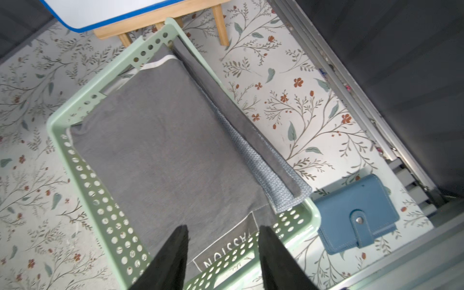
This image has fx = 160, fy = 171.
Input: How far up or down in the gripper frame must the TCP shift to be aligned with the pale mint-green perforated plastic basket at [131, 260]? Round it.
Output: 16 centimeters down
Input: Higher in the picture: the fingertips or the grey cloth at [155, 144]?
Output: The grey cloth at [155, 144]
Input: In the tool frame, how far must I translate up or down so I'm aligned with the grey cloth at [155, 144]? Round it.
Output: 2 centimeters down
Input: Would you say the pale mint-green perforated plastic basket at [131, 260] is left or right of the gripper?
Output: Left
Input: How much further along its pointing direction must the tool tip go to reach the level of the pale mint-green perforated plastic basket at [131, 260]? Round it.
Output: 8 centimeters
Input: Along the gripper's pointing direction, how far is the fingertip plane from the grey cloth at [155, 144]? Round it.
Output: 15 centimeters
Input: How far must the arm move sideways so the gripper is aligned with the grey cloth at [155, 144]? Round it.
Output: 10 centimeters left
